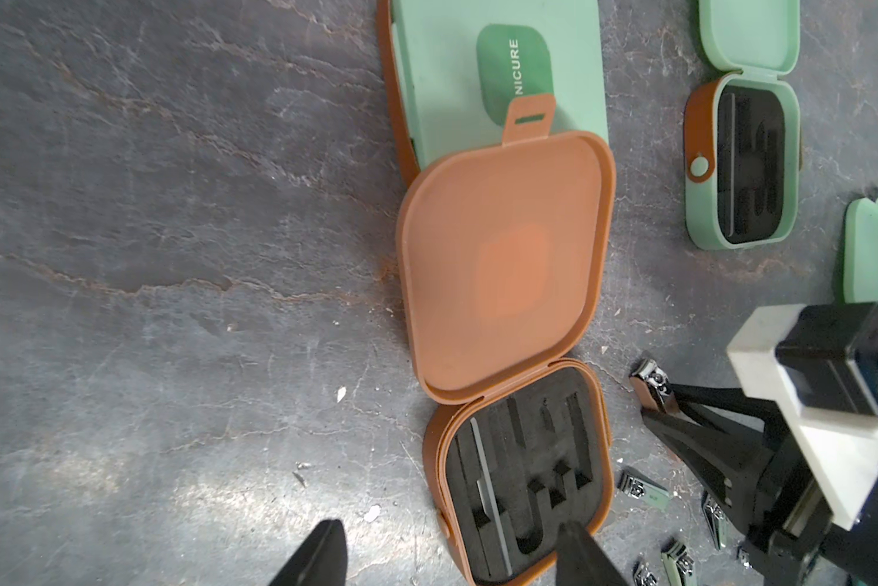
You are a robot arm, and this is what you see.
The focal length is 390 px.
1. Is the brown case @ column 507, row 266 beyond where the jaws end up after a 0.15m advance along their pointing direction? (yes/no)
no
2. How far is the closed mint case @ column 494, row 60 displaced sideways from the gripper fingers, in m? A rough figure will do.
0.02 to the right
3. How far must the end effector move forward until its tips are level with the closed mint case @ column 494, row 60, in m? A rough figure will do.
0.14
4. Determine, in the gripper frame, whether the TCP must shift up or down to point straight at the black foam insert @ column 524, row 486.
down
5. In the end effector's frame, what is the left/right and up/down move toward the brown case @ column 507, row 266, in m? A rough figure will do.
0.03 to the right / 0.03 up
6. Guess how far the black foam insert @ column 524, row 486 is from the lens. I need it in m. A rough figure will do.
0.22
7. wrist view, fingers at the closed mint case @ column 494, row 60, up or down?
up
